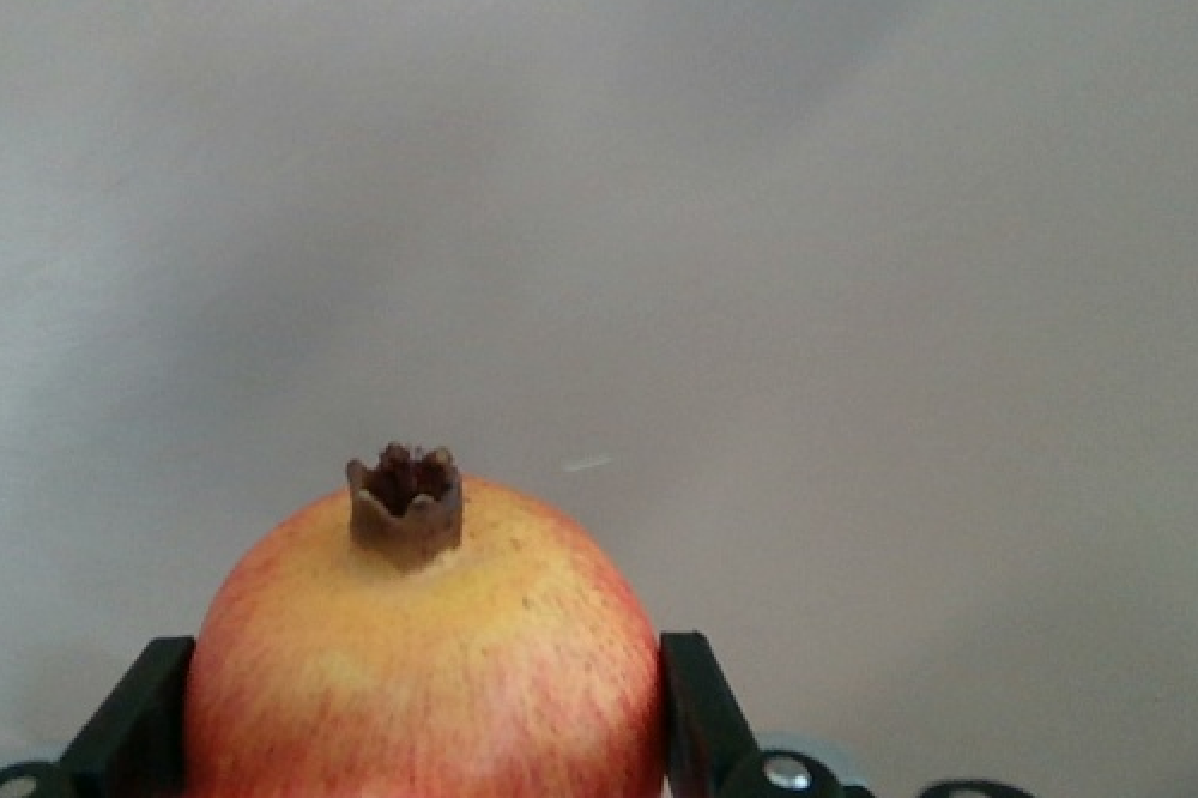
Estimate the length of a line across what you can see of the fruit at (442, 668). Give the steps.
Real span ≈ 7.1 cm
Edge pixels: (190, 668), (657, 668)
Apparent span = 657 - 190 = 467 px
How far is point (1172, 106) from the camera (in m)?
0.350
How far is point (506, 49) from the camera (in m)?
0.328
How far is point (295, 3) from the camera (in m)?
0.318
